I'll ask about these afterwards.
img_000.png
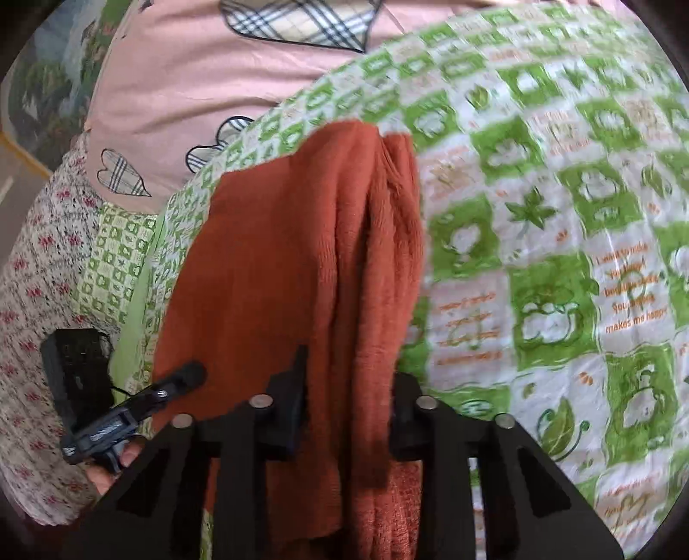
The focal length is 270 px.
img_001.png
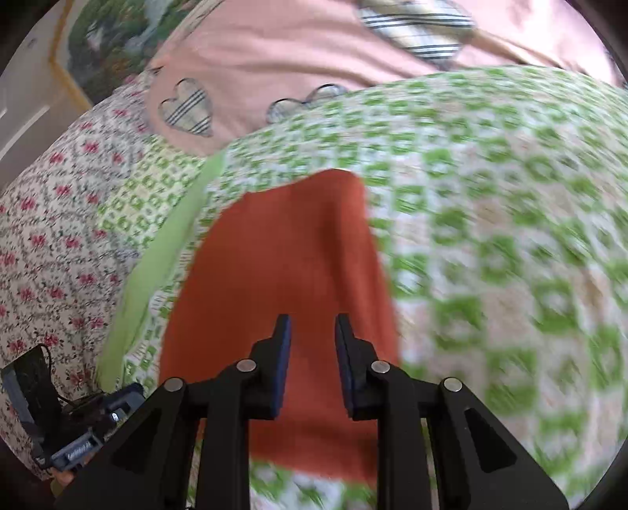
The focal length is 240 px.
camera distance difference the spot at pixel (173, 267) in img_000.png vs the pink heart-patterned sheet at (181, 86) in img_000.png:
13.4 cm.
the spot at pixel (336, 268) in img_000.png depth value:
11.2 cm.
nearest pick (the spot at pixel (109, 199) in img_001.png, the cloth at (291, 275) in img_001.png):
The cloth at (291, 275) in img_001.png.
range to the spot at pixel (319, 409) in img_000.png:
9.0 cm.
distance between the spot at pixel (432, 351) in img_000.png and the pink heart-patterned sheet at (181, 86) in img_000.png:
46.8 cm.
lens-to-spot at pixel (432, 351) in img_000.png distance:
11.4 cm.
